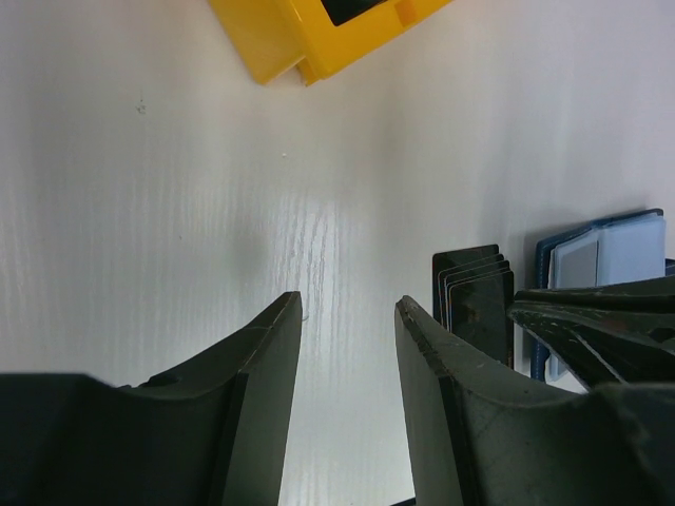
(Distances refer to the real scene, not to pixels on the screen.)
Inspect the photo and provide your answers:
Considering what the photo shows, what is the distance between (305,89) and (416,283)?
0.394 feet

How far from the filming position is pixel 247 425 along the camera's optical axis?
0.08m

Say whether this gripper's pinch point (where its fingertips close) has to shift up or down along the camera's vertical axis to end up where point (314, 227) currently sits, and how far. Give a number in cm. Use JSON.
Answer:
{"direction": "up", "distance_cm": 3.2}

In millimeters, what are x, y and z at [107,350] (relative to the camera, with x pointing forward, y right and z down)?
(170, -98, 40)

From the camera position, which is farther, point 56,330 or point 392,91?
point 392,91

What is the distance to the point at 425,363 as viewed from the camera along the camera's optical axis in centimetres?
9.2

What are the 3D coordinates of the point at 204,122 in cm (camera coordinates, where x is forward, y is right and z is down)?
(17.4, -5.9, -5.6)

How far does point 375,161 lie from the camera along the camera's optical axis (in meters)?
0.21

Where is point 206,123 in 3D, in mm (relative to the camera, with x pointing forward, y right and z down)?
(175, -58, -55)

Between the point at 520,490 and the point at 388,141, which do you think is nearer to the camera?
the point at 520,490

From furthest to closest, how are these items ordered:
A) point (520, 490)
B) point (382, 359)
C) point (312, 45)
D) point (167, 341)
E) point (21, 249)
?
point (382, 359), point (167, 341), point (21, 249), point (312, 45), point (520, 490)

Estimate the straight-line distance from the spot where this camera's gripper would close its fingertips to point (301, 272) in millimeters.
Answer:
60

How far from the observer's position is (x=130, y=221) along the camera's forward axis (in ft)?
0.55

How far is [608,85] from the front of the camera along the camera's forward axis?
290mm

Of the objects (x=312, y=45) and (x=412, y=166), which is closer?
(x=312, y=45)

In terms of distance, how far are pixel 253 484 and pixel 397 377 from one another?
167mm

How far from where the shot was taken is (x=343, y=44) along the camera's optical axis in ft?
0.38

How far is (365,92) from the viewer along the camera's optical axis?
20.6cm

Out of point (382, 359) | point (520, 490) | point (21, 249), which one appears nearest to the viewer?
point (520, 490)

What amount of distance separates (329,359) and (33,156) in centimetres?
15.7

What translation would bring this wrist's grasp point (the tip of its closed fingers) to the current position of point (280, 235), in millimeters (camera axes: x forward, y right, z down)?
(48, -31, -28)

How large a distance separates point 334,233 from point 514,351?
0.16 m

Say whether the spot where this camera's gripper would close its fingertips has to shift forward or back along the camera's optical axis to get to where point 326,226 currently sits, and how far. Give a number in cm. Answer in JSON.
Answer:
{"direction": "forward", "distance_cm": 5.8}

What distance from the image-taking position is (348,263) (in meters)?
0.22

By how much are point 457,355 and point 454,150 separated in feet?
0.56

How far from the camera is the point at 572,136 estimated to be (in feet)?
0.92

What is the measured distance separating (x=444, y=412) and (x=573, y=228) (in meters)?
0.27
